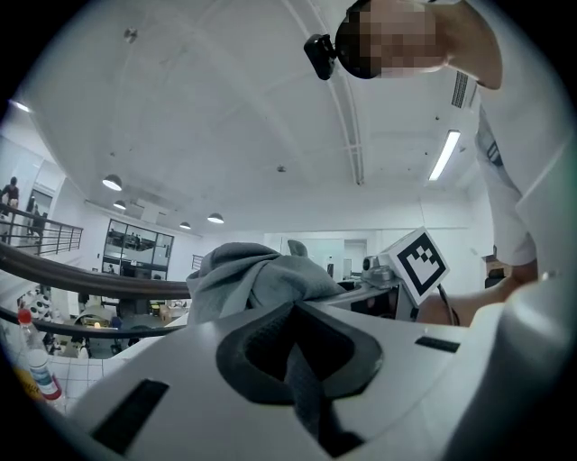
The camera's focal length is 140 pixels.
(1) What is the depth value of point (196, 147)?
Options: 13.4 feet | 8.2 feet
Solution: 8.2 feet
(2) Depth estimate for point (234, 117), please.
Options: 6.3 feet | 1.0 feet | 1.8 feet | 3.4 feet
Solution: 6.3 feet
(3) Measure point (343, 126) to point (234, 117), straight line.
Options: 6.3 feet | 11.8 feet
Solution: 6.3 feet
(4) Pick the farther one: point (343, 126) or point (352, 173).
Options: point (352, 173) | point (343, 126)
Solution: point (352, 173)
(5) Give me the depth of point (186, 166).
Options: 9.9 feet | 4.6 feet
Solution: 9.9 feet
